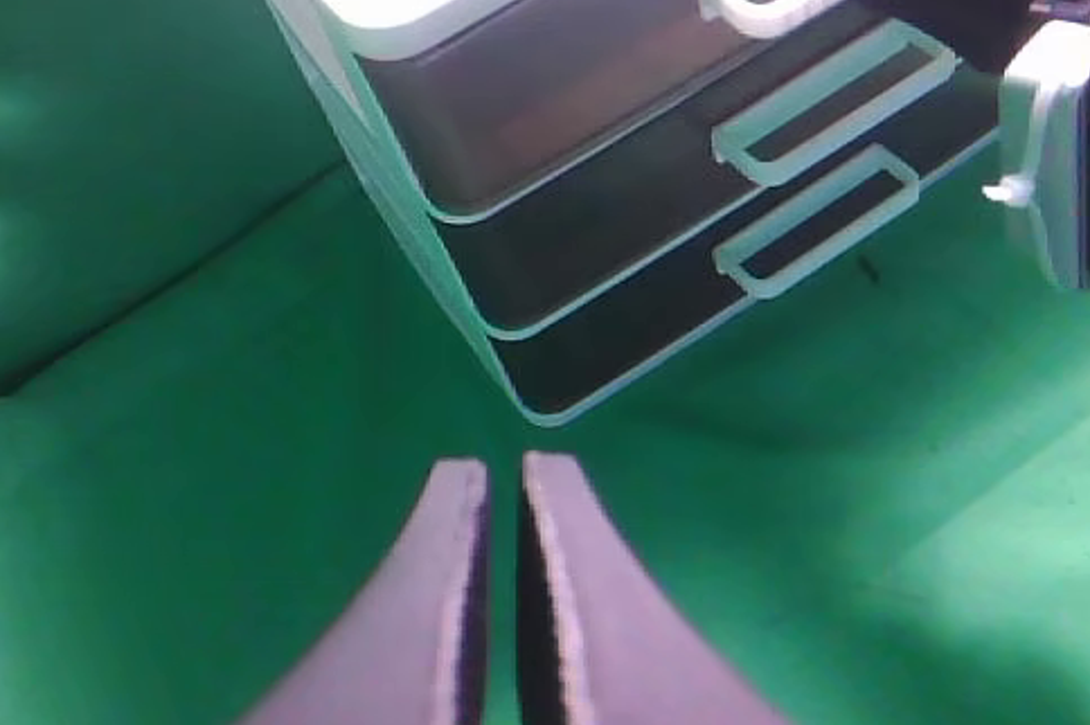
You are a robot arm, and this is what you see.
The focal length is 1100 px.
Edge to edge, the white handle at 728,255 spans 3.9 centimetres.
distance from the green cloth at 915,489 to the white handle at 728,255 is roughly 14.3 centimetres
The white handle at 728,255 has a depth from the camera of 57.0 centimetres.
